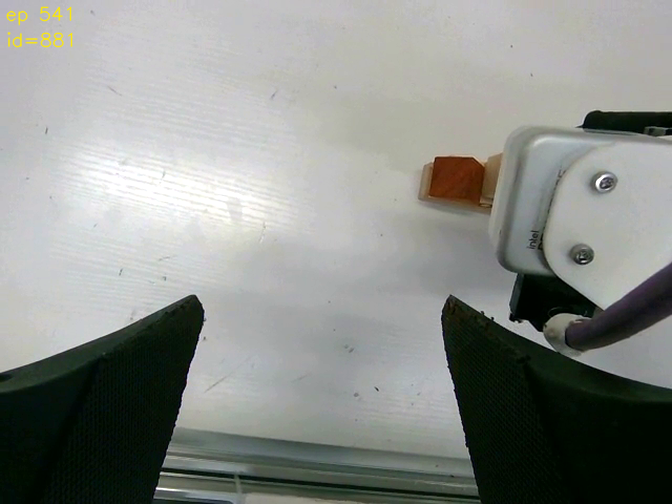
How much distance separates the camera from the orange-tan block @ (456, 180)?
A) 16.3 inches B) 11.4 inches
B
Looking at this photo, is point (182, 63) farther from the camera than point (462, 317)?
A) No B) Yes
B
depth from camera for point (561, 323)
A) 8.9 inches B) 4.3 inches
B
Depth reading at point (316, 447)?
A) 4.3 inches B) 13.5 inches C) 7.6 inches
B
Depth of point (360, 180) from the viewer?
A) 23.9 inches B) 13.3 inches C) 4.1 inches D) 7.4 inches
B
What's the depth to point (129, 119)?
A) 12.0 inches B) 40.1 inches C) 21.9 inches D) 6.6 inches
A
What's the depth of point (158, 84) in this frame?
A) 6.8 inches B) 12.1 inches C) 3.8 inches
B
